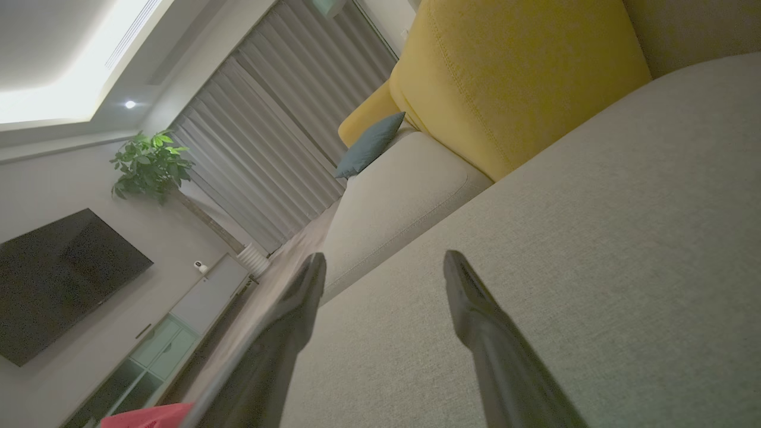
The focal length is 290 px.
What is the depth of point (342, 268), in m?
0.73
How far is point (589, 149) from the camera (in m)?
0.34
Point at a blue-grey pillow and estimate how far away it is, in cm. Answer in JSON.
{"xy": [365, 150], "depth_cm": 171.5}
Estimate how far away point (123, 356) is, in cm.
187.4
